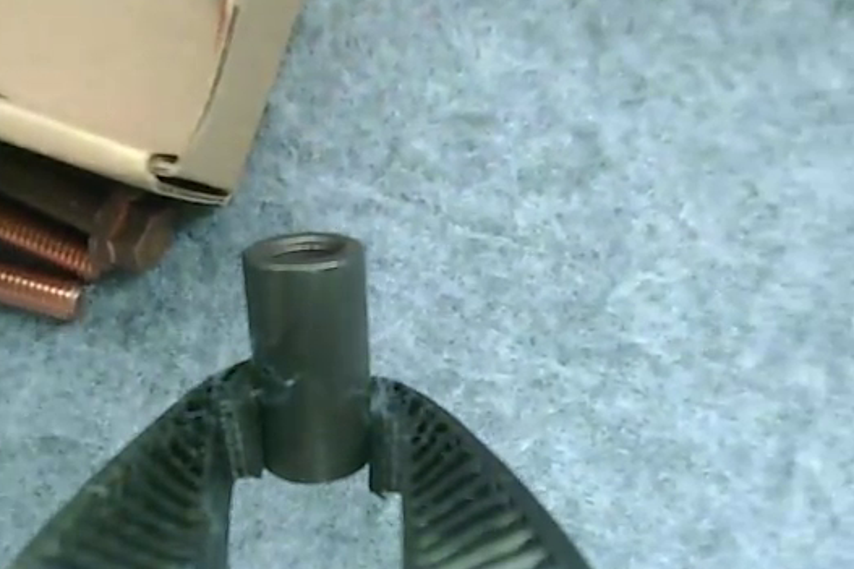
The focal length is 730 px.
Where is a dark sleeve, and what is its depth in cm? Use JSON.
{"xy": [303, 325], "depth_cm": 9.7}
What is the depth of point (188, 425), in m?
0.101
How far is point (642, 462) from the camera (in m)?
0.152
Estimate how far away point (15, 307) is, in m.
0.158
